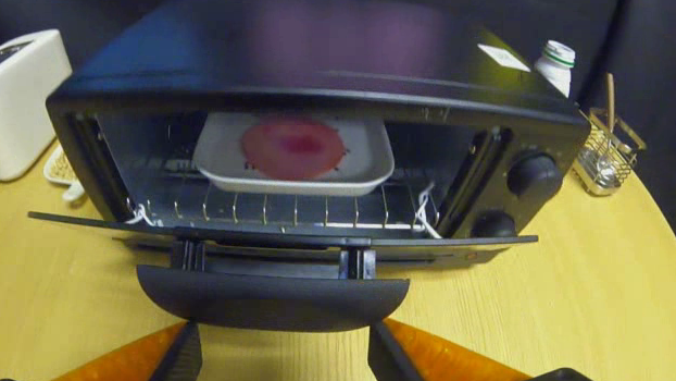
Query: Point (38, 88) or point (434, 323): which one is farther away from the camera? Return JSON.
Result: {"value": "point (38, 88)"}
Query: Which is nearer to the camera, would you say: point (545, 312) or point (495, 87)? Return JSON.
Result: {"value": "point (495, 87)"}
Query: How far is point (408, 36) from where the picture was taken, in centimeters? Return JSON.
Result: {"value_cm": 23.8}
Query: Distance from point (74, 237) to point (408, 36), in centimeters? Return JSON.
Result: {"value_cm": 36.4}
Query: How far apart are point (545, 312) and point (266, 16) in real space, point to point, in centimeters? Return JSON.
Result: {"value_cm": 37.6}
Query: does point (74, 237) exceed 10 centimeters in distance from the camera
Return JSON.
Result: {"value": true}
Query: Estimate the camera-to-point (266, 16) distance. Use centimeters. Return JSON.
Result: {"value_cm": 24.7}
